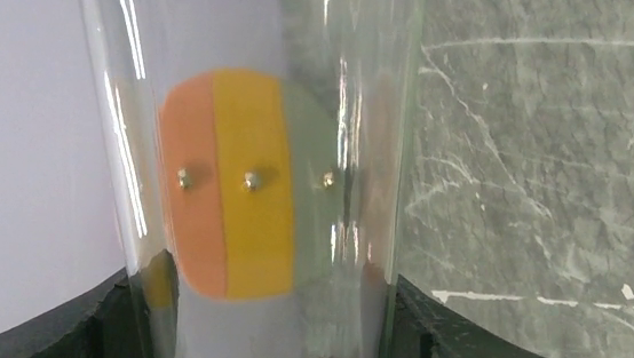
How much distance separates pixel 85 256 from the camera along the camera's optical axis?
0.578 meters

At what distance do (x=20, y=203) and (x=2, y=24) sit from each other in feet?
0.706

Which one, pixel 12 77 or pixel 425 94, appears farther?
pixel 12 77

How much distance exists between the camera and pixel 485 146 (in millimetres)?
391

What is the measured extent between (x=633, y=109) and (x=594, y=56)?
0.139 ft

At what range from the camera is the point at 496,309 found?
37.9cm

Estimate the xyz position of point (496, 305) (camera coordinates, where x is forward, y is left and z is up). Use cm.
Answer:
(37.9, -13.7, -9.8)

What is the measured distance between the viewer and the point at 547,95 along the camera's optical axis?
342mm

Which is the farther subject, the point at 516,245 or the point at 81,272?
the point at 81,272

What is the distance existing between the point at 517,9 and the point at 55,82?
0.515 m

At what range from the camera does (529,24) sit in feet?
1.169

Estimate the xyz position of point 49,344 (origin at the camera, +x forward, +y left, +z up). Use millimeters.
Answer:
(77, 44, -27)

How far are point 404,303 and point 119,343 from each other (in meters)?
0.064

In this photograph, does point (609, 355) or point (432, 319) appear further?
point (609, 355)

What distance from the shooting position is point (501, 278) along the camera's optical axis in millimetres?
374

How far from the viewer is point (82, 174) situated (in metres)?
0.590

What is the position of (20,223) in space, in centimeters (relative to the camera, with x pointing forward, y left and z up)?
(55.4, 34.7, -5.2)

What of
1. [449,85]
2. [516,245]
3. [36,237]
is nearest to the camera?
[516,245]

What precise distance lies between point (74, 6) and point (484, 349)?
0.673m

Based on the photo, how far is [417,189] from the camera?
0.465m

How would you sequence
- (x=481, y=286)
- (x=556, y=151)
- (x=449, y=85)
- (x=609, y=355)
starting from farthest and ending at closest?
(x=449, y=85)
(x=481, y=286)
(x=556, y=151)
(x=609, y=355)

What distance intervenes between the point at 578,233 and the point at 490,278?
83mm

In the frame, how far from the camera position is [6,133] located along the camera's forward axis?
0.563m
